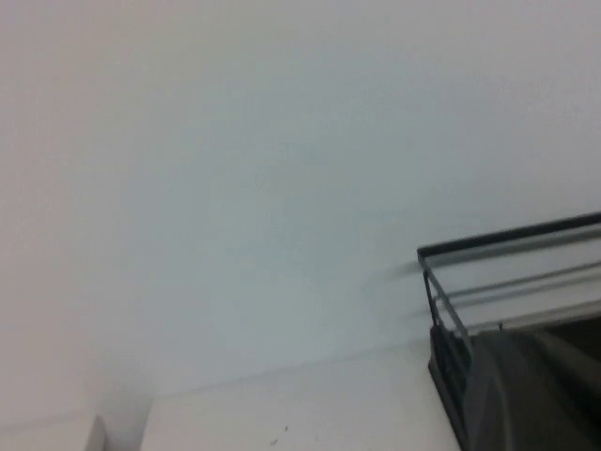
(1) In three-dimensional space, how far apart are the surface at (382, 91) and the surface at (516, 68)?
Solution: Roughly 11.9 centimeters
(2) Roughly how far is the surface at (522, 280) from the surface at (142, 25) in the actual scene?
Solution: Roughly 45.0 centimeters
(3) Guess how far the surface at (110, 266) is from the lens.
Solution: Roughly 56.2 centimeters
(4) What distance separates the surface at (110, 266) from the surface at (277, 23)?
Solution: Roughly 28.0 centimeters
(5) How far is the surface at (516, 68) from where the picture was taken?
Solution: Roughly 50.6 centimeters
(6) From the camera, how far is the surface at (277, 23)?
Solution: Roughly 47.2 centimeters
